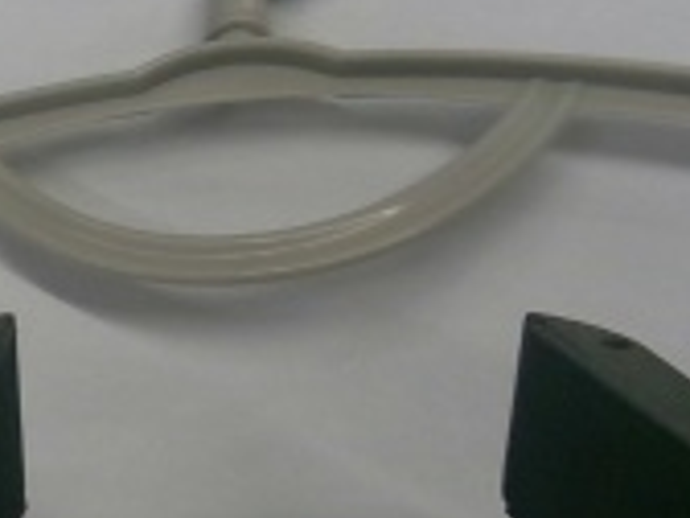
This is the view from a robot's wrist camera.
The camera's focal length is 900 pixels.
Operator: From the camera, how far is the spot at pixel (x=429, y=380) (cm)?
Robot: Maybe 16.5 cm.
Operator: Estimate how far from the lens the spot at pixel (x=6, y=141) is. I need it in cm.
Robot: 16.9 cm.
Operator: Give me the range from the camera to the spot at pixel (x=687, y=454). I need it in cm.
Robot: Roughly 7.9 cm.
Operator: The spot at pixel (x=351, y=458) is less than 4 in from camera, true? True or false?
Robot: false
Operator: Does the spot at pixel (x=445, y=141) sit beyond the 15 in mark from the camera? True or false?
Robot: false
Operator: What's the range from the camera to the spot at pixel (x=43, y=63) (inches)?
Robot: Close to 7.5 in.
